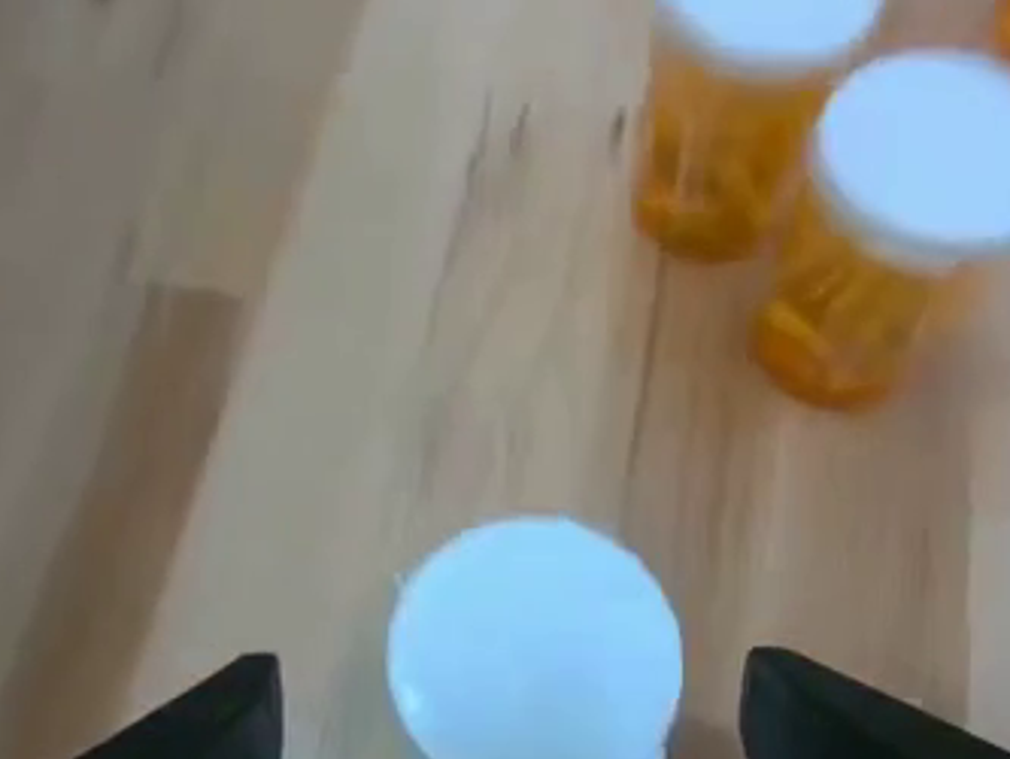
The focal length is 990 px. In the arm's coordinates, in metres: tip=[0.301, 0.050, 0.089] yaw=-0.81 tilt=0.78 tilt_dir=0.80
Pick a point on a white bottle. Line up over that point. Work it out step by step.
White bottle: at (538, 666)
Spot straight below the gripper: (508, 732)
Error right in the picture ≈ 0.004 m
Error up in the picture ≈ 0.009 m
Picture right, in the arm's axes = (cos(yaw), sin(yaw)) = (cos(-0.81), sin(-0.81)) = (0.689, -0.724)
Picture up, in the arm's axes = (-sin(yaw), cos(yaw)) = (0.724, 0.689)
Move = error right × picture right + error up × picture up = 0.004 × (0.689, -0.724) + 0.009 × (0.724, 0.689) = (0.009, 0.003) m
Target = tip + move = (0.301, 0.050) + (0.009, 0.003) = (0.310, 0.053) m
Length of the move = √(0.009² + 0.003²) = 0.009 m
Already lined up (within 0.02 m)? 0.009 < 0.02, so yes
